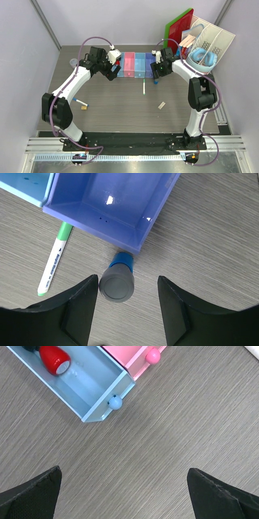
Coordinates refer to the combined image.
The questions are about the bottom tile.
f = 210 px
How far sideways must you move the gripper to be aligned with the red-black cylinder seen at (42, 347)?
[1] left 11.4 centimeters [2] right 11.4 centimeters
[1] left 11.4 centimeters
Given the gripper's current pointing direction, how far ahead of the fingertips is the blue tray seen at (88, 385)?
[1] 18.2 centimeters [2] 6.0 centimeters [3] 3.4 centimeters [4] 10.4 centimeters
[1] 18.2 centimeters
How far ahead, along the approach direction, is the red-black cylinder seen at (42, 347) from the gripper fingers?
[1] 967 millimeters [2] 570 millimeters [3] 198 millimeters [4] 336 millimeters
[3] 198 millimeters
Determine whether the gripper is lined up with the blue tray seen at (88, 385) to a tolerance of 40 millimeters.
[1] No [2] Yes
[1] No
